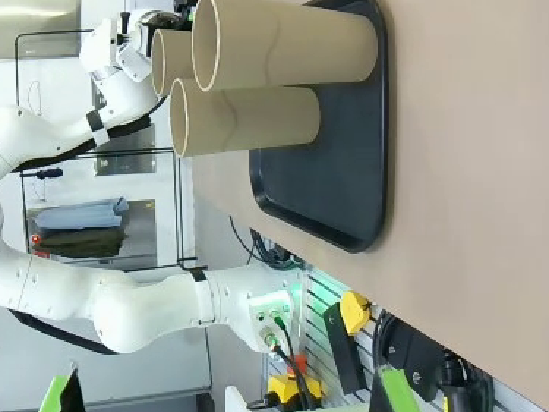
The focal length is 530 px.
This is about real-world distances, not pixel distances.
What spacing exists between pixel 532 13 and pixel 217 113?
0.321 m

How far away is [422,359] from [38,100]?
13.241ft

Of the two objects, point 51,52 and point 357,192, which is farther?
point 51,52

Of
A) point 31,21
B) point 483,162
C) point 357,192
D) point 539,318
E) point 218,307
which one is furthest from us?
point 31,21

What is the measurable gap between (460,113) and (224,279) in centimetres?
70.1

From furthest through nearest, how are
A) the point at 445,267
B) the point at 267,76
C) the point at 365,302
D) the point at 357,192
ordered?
the point at 365,302
the point at 357,192
the point at 267,76
the point at 445,267

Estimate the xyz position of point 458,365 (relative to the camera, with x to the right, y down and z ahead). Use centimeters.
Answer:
(21.7, 18.1, 57.4)

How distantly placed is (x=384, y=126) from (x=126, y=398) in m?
4.555

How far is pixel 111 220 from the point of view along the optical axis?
4110mm

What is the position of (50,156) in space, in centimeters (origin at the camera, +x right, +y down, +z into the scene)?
(-41.3, -9.6, 92.4)

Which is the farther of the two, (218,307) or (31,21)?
(31,21)

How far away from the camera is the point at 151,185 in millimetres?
4209

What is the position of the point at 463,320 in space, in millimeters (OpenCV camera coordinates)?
(152, 89, 401)

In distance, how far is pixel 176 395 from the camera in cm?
456.7

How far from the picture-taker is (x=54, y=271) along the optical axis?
936 millimetres

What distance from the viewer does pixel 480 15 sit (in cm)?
35.5

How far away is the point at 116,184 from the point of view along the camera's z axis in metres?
4.119

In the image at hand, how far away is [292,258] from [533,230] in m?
0.701

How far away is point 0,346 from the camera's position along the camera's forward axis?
13.230 ft

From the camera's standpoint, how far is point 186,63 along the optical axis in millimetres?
624

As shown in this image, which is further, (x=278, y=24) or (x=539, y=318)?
(x=278, y=24)

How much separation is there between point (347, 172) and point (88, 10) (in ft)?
13.479

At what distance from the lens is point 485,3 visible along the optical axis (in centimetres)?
34.8
